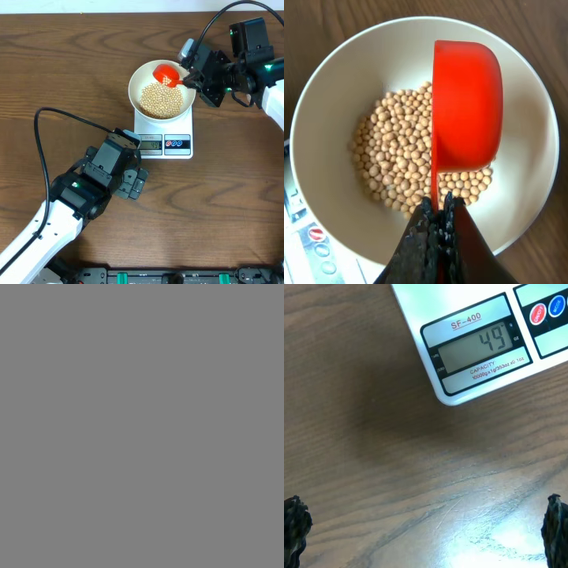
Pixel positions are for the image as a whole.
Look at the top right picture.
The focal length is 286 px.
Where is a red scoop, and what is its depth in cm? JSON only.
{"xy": [465, 100], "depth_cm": 10.7}
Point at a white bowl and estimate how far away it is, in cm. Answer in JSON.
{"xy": [320, 118], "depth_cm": 19.9}
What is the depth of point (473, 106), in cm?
10.7
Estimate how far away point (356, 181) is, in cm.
22.0
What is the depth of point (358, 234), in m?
0.172
